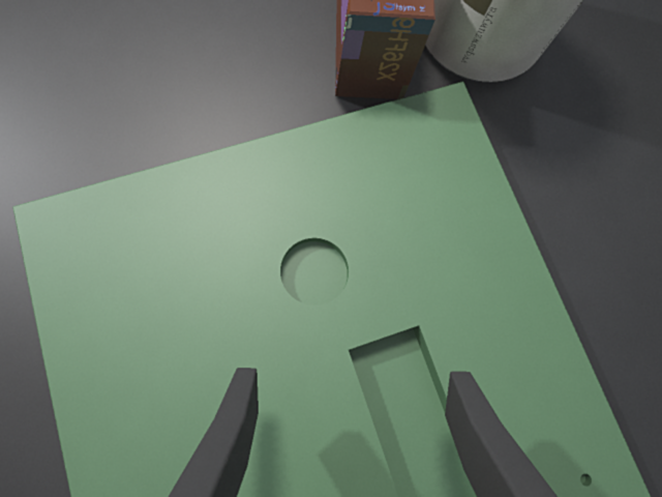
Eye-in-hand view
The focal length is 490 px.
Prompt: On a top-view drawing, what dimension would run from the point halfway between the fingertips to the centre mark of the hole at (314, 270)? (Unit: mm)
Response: 49

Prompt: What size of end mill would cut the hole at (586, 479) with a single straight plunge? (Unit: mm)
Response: 5

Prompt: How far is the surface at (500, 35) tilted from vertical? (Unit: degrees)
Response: 0

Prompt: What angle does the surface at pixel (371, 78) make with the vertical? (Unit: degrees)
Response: 0

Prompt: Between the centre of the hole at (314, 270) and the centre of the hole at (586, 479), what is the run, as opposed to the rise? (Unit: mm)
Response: 134

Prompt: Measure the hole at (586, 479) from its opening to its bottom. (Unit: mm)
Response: 4

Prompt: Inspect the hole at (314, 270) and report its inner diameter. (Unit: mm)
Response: 29

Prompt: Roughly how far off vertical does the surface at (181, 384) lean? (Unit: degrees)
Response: 90

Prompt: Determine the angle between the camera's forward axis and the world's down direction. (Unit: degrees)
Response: 15

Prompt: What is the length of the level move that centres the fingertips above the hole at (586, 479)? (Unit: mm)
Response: 101

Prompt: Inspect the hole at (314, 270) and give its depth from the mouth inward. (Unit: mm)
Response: 6

